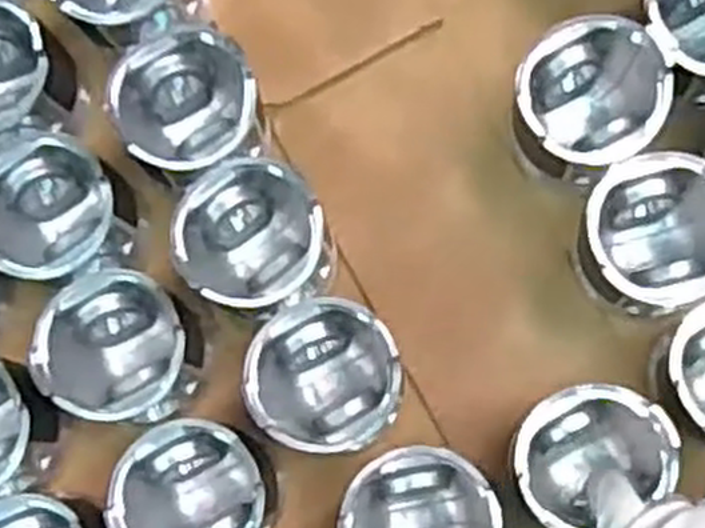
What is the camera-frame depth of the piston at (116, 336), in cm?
59.7
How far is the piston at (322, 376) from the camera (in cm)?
58.2
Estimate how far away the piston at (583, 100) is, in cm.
59.0
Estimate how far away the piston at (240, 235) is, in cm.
59.2
